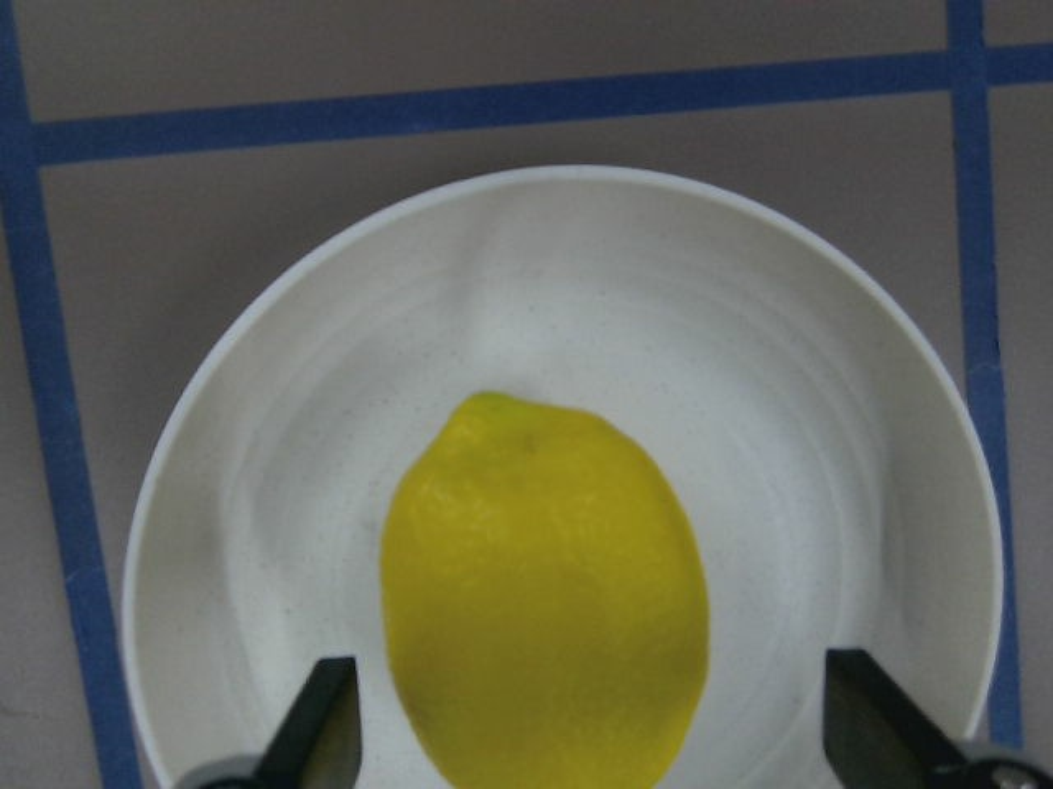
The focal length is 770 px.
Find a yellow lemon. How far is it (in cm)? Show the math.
Location: (547, 615)
Endpoints: (382, 590), (703, 590)
Span in the image = 703 - 382 = 321 px
Physical span ~ 6.1 cm
Distance from the camera = focal length * physical span / span in the image = 770 * 6.1 / 321 = 14.6 cm
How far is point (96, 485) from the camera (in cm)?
18.6
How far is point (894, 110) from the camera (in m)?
0.192
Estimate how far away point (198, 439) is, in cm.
16.5
